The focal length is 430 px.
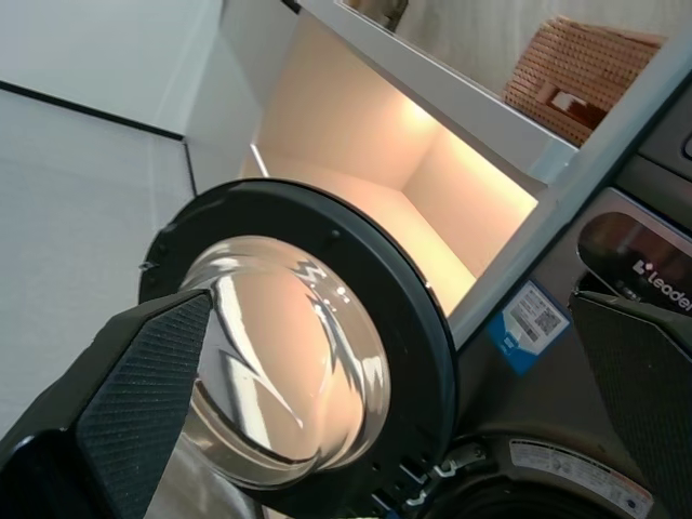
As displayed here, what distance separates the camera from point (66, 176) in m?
1.221

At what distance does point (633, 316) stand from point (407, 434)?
1.263 feet

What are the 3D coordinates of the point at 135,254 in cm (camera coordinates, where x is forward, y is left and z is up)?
(112.2, 55.6, 2.2)

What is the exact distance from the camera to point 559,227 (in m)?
0.391

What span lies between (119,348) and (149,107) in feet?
5.961

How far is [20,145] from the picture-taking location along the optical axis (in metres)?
1.220

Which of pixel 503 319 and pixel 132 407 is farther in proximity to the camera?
pixel 503 319

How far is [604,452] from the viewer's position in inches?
13.47

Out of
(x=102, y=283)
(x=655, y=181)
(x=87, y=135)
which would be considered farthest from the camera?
(x=87, y=135)

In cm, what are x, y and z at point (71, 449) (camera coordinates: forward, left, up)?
(6.1, 4.0, -2.7)

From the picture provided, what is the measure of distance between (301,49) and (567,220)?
0.672 meters

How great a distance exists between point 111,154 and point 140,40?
410 mm

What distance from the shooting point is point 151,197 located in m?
1.361

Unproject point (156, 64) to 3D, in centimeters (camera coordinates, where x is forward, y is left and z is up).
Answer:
(152.7, 68.5, 72.5)

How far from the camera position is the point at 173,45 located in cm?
150.5

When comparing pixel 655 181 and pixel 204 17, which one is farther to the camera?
pixel 204 17

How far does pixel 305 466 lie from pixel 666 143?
1.476 ft

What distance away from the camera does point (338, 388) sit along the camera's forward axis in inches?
16.86

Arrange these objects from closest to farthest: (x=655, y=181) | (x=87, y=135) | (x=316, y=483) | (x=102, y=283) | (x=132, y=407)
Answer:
(x=132, y=407)
(x=655, y=181)
(x=316, y=483)
(x=102, y=283)
(x=87, y=135)

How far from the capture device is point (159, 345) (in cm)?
8.6

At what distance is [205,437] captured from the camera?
47.5cm

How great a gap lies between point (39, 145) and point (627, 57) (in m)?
1.484

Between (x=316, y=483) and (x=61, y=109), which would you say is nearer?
(x=316, y=483)
